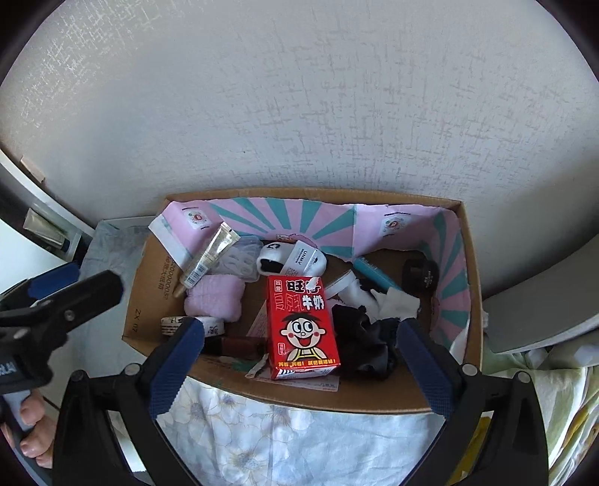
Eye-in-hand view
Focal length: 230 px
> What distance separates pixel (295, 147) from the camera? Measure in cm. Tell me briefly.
The camera sees pixel (295, 147) at a depth of 17.6 centimetres.
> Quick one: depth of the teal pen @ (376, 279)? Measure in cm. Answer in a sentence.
Seen from the camera, the teal pen @ (376, 279) lies at a depth of 21.8 centimetres.
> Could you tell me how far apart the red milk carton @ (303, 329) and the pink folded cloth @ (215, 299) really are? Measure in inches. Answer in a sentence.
As the crow flies, the red milk carton @ (303, 329) to the pink folded cloth @ (215, 299) is 4.6 inches.
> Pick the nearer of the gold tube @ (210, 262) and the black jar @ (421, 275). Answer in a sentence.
Between the gold tube @ (210, 262) and the black jar @ (421, 275), the lens is nearest to the black jar.
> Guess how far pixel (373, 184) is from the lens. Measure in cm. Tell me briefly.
In camera coordinates, pixel (373, 184) has a depth of 19.9 centimetres.
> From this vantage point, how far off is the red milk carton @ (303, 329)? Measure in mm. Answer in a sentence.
The range from the camera to the red milk carton @ (303, 329) is 164 millimetres.
